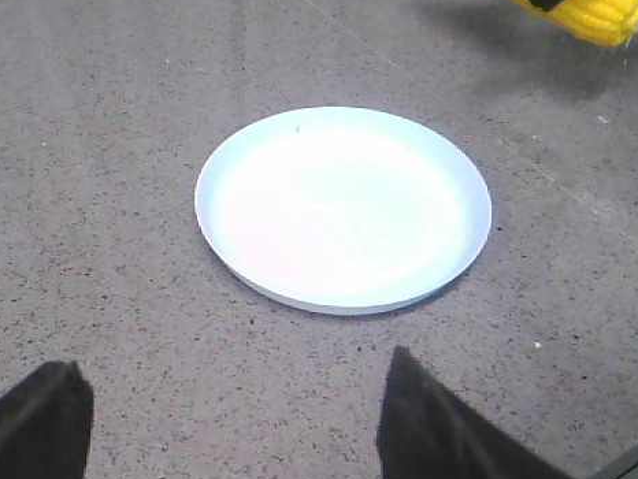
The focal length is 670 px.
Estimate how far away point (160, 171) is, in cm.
47.1
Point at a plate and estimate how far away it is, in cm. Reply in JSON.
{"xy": [340, 210], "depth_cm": 43.4}
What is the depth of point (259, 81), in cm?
54.4
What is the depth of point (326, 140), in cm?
48.1
